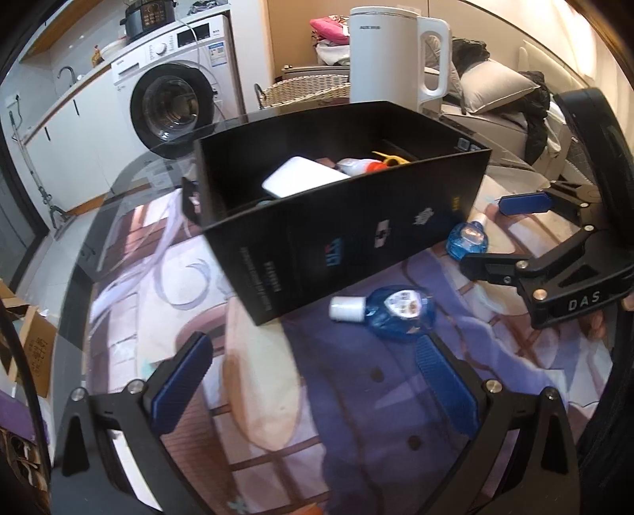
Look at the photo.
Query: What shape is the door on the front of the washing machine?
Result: Round
Query: whether the surface at (279, 345) is farther from the viewer than the white flat case at (301, 180)
Return a boolean.
Result: false
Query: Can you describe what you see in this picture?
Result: Gripper fingers are around a table with a colourful printed cover, which holds an open black box, small bottles of blue liquid and a white kettle, with a washing machine and kitchen counter in the background.
Query: How far is the wicker basket at (305, 89) from where the picture was taken? In mm, please.
Result: about 916 millimeters
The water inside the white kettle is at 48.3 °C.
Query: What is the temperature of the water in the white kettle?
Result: 48.3 °C
Query: Along the viewing direction, how far away is the surface at (413, 329)? In mm, please.
Result: about 112 millimeters
